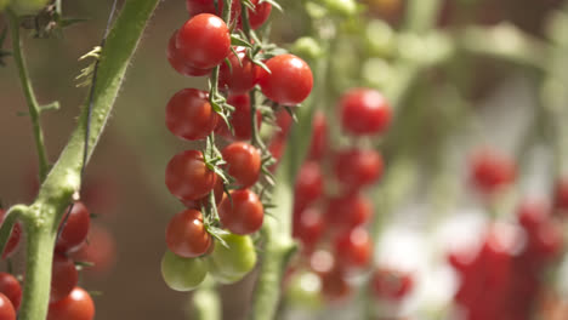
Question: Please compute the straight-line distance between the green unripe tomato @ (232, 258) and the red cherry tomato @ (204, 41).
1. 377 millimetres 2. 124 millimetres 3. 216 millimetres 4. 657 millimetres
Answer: 2

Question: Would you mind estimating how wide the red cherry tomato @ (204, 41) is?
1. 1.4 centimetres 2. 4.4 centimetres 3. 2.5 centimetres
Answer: 3

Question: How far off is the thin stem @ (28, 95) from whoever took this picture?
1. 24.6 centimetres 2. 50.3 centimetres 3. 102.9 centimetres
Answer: 2

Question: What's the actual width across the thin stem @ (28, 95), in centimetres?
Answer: 0.5 centimetres.

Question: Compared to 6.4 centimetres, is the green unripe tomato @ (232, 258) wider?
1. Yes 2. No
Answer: 2

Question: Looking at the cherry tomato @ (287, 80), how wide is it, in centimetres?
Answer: 2.5 centimetres.

